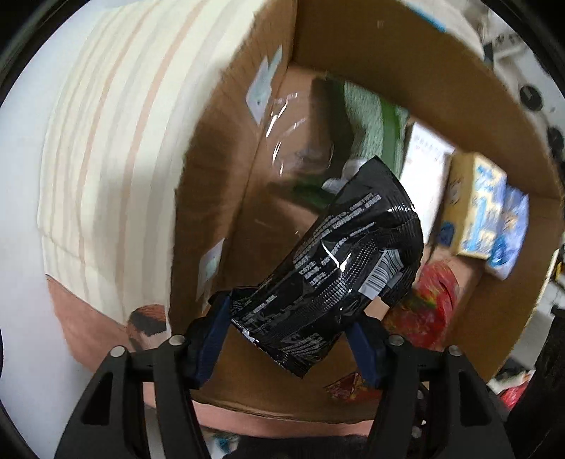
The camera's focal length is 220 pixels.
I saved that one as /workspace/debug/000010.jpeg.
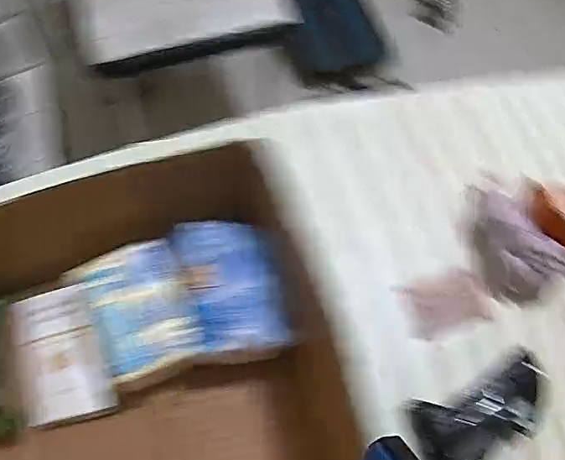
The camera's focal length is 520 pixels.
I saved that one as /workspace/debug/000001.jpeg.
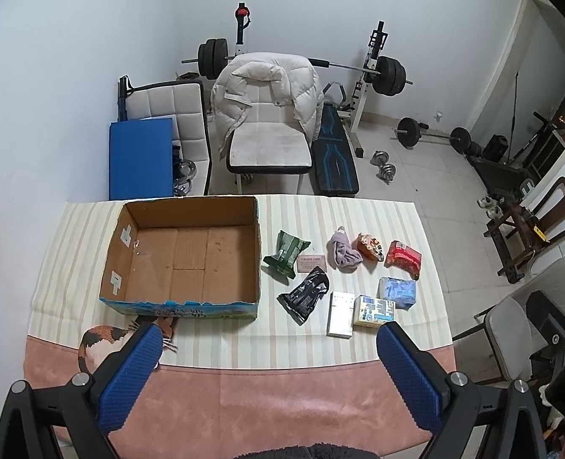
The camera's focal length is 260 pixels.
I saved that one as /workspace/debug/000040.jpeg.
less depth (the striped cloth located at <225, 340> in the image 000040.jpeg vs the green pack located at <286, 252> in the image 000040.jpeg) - the striped cloth
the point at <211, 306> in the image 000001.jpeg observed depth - 346 millimeters
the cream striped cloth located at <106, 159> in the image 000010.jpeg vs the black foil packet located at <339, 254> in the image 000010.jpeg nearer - the black foil packet
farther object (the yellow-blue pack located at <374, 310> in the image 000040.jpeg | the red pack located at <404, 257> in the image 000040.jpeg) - the red pack
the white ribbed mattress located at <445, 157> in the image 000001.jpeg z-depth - 509 millimeters
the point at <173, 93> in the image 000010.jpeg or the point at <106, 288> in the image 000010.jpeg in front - the point at <173, 93> in the image 000010.jpeg
